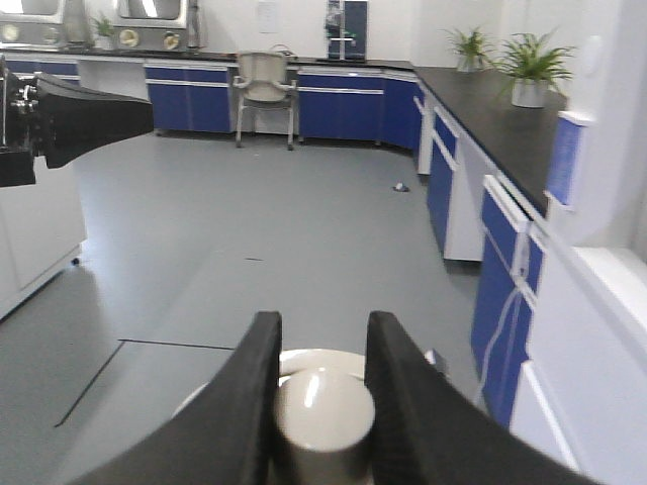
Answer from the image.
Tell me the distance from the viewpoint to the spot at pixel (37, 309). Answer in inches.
It's 79.2 in away.
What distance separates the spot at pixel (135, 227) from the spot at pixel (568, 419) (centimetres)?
They're about 256.5 cm apart.
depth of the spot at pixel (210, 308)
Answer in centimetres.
Close to 205.5 cm.
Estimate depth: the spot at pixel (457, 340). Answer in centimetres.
Around 192.2 cm.
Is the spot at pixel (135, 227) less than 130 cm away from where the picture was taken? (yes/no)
No
